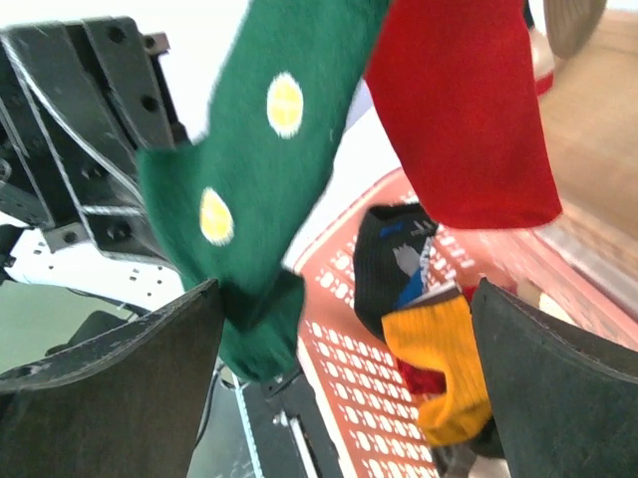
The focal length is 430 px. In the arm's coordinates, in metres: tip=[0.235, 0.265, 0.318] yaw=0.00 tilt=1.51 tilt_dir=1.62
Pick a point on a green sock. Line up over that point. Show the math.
Green sock: pixel (256, 179)
Spot straight below the gripper: (569, 431)
Offset right in the picture ≈ -0.007 m
Offset up in the picture ≈ 0.024 m
Picture right, in the arm's axes = (cos(yaw), sin(yaw)) = (cos(0.00), sin(0.00)) = (1.000, 0.000)
Picture up, in the arm's axes = (-sin(yaw), cos(yaw)) = (0.000, 1.000)
Move = offset right × picture right + offset up × picture up = -0.007 × (1.000, 0.000) + 0.024 × (0.000, 1.000) = (-0.007, 0.024) m
Target = tip + move = (0.235, 0.265) + (-0.007, 0.024) = (0.228, 0.289) m
Length of the move = √((-0.007)² + 0.024²) = 0.025 m
Lined up to begin with (within 0.02 m)? 0.025 ≥ 0.02, so no
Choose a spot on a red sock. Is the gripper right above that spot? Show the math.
Red sock: pixel (466, 119)
Spot straight below the gripper: (569, 431)
Offset right in the picture ≈ 0.045 m, after correcting for the viewing angle (in raw pixels, the point is left of the landing spot)
Offset up in the picture ≈ 0.083 m
Picture right, in the arm's axes = (cos(yaw), sin(yaw)) = (cos(0.00), sin(0.00)) = (1.000, 0.000)
Picture up, in the arm's axes = (-sin(yaw), cos(yaw)) = (0.000, 1.000)
Move = offset right × picture right + offset up × picture up = 0.045 × (1.000, 0.000) + 0.083 × (0.000, 1.000) = (0.045, 0.083) m
Target = tip + move = (0.235, 0.265) + (0.045, 0.083) = (0.280, 0.348) m
Length of the move = √(0.045² + 0.083²) = 0.094 m
Lined up (within 0.02 m)? 0.094 ≥ 0.02, so no
